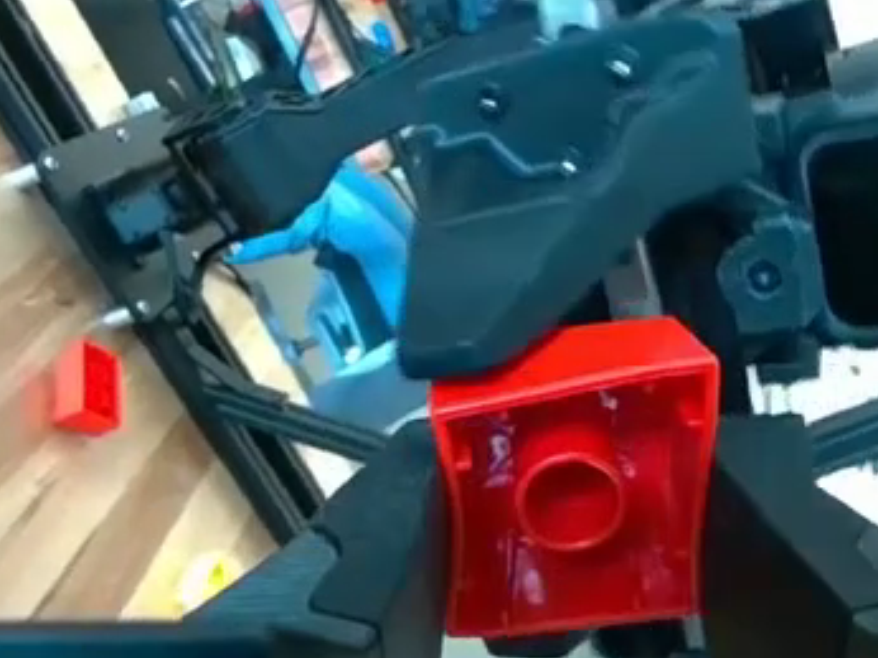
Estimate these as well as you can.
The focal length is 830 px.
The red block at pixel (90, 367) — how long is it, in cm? 5.4
